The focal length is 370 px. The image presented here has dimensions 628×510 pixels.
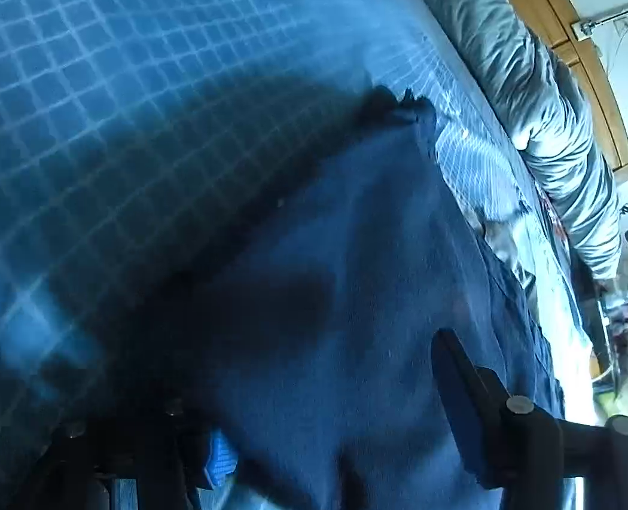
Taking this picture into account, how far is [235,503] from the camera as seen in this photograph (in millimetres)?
91

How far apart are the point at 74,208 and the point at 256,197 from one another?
71 mm

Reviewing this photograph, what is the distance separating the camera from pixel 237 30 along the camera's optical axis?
161 millimetres

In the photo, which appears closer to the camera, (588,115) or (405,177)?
(405,177)

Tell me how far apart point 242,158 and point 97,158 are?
6.0cm

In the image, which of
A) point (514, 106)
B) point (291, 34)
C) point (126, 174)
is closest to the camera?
point (126, 174)

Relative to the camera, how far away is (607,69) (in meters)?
1.127

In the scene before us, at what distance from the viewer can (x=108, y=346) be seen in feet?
0.277

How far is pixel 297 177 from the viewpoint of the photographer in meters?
0.163

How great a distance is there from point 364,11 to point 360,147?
0.281 meters

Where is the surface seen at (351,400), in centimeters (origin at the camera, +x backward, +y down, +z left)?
(-11.4, 4.8, -1.2)

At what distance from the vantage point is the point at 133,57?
11.2 cm

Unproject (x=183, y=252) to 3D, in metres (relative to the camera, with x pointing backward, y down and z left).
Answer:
(-0.110, -0.001, 0.041)

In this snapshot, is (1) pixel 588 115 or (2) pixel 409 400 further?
(1) pixel 588 115

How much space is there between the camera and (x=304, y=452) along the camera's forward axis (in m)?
0.096

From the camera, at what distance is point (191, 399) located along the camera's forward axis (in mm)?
84

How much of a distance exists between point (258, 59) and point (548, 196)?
1.366 meters

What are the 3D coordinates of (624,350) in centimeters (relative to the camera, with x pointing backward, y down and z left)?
(-134.5, 52.5, -158.1)

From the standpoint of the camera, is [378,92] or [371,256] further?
[378,92]

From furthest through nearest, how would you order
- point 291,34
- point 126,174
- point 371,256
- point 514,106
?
point 514,106 → point 291,34 → point 371,256 → point 126,174

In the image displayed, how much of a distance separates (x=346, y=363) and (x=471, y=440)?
0.054 m

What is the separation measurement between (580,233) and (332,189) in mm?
1440

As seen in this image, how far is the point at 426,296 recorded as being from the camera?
0.520ft
